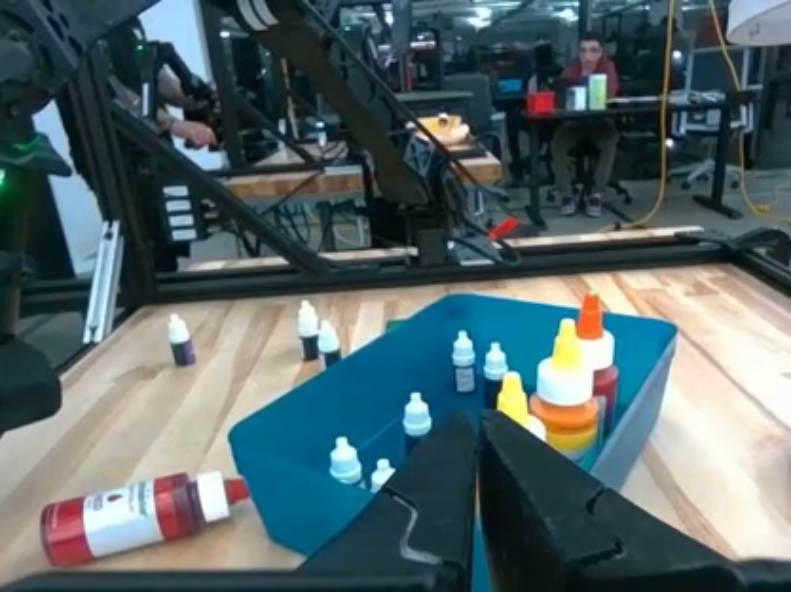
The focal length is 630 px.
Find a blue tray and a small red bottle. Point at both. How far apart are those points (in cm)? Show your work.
Blue tray: pixel (346, 405), depth ≈ 40.9 cm
Small red bottle: pixel (156, 511), depth ≈ 34.0 cm
Gap across the image ≈ 10.8 cm
Depth gap = 40.9 - 34.0 = 6.9 cm
Distance = √(gap across the image² + depth gap²) = √(10.8² + 6.9²) = 12.8 cm
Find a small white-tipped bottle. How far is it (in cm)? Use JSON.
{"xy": [463, 350], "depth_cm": 48.4}
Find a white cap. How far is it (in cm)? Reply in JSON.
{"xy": [349, 463], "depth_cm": 34.7}
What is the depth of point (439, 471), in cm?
8.1
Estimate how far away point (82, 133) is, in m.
0.684
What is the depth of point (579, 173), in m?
3.737
